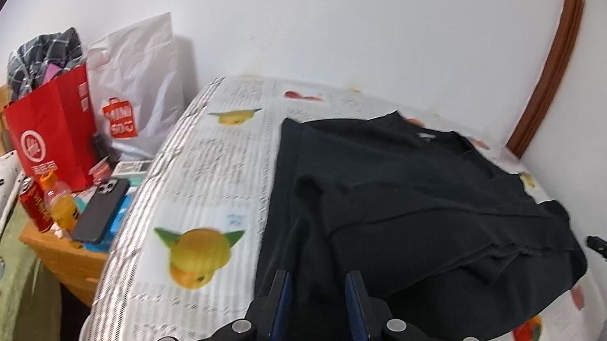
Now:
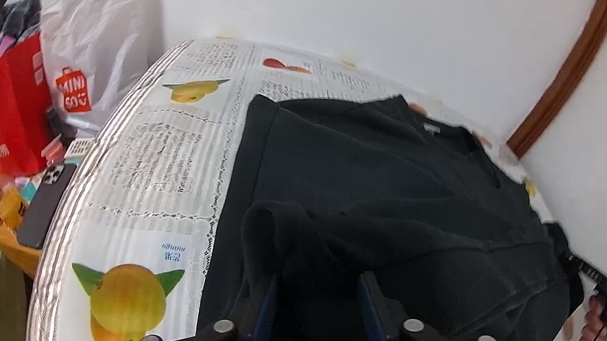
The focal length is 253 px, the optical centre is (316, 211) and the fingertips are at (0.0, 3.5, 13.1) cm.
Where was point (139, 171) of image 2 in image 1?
[203, 171]
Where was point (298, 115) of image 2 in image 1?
[319, 131]
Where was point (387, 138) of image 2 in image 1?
[390, 145]
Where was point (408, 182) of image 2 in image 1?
[406, 173]
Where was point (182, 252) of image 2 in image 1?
[243, 219]
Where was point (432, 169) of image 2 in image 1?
[428, 166]
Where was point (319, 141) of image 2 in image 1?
[336, 148]
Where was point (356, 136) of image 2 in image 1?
[364, 145]
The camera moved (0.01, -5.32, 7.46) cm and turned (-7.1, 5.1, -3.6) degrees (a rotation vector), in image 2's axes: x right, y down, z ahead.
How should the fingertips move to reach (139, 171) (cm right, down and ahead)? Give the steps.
In image 1: (203, 171)
Lens distortion: significant, but it mostly cancels in the depth
With the camera's turn undone = (203, 171) rotated by (7.1, -5.1, 3.6) degrees = (175, 127)
Shift in y = 127 - 171 = -44 px
Pixels from centre = 127 - 211 = -84 px
Depth = (focal length * move down - pixels from centre * move ahead) / shift = (253 * (-5.32) - (-84) * 7.46) / (-44) = (-1345.96 - (-626.64)) / (-44) = -719.32 / (-44) = 16.3 cm
Right of the camera: about -14.1 cm
Down from the camera: about -3.2 cm
From the fingertips = (right, down, depth) - fingertips = (-14.1, -3.2, 16.3) - (0.0, 3.5, 13.1) = (-14.1, -6.7, 3.2) cm
Is that point where the fingertips would close? no
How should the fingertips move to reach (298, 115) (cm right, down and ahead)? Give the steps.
In image 1: (319, 131)
Lens distortion: too large to triangulate
Estimated depth: about 25.1 cm
Right of the camera: about -2.0 cm
Down from the camera: about -10.1 cm
From the fingertips = (right, down, depth) - fingertips = (-2.0, -10.1, 25.1) - (0.0, 3.5, 13.1) = (-2.0, -13.6, 12.0) cm
Is that point where the fingertips would close? no
